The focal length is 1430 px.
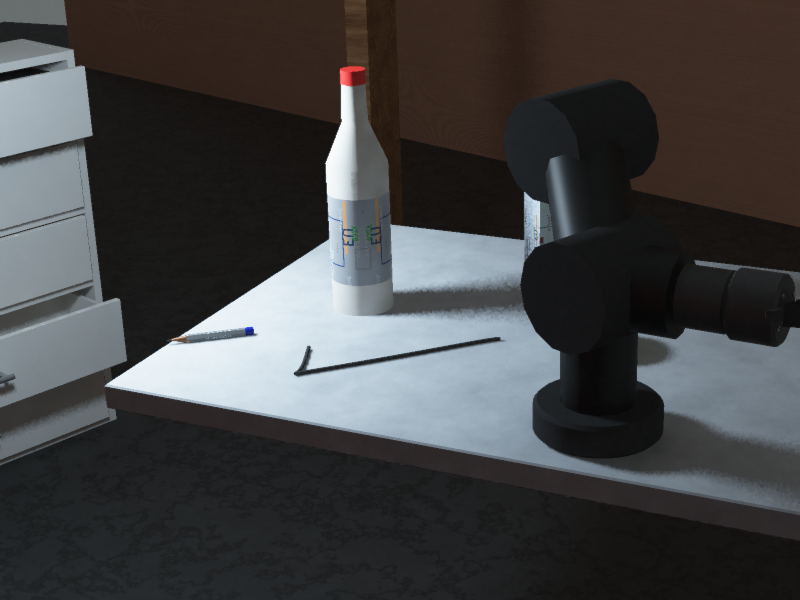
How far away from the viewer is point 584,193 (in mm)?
1274

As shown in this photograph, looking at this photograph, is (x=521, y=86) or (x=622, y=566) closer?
(x=622, y=566)

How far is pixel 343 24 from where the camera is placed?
5045 mm

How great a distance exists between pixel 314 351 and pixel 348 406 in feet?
0.520

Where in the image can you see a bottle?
[359, 208]

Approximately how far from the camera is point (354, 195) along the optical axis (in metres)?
1.712

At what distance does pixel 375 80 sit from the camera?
2.993 meters

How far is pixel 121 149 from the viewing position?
4.980 metres

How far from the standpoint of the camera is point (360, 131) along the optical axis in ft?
5.590

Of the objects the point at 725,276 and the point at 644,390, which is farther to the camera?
the point at 644,390

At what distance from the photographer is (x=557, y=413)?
1.416 meters

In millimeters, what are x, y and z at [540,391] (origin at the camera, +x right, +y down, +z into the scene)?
(144, 94, 1465)

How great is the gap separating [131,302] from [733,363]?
2.250m

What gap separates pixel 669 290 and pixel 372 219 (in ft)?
1.971

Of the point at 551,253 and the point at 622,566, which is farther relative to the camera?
the point at 622,566

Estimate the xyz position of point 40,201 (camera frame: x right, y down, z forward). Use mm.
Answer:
(-679, -186, 2697)

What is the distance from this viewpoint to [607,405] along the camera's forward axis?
4.607 feet

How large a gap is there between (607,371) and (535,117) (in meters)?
0.259
